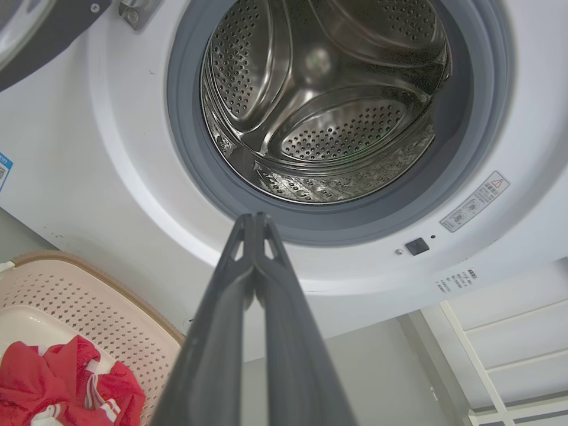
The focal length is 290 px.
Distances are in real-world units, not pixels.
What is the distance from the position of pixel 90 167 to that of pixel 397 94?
61.2 cm

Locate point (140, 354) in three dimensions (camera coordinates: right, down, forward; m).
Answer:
(-0.227, 0.224, 0.446)

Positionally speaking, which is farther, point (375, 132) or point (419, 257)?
point (375, 132)

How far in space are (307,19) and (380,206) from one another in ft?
1.368

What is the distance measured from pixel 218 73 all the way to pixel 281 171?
273 mm

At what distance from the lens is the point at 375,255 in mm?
412

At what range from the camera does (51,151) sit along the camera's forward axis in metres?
0.341

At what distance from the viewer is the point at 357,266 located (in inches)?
16.78

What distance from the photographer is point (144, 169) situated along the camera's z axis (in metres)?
0.367

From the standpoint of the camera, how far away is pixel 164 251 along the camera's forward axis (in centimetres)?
42.4

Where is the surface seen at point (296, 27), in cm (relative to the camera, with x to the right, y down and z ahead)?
(2.5, -37.2, 57.4)

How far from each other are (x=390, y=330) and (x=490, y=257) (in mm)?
1199

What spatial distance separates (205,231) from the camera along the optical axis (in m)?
0.420

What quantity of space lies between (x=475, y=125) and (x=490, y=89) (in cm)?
3.5

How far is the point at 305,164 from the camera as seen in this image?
0.761 meters

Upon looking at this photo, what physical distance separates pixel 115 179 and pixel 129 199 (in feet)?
0.104

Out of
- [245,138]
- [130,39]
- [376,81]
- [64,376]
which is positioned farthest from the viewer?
[245,138]

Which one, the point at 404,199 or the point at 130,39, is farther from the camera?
the point at 404,199

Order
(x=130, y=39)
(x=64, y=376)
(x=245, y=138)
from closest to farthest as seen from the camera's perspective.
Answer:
1. (x=130, y=39)
2. (x=64, y=376)
3. (x=245, y=138)

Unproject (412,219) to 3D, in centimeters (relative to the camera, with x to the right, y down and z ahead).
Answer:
(15.4, 0.8, 36.9)

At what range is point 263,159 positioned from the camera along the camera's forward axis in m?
0.746

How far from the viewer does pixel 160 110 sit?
0.319m

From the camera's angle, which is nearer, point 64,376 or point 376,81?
point 64,376
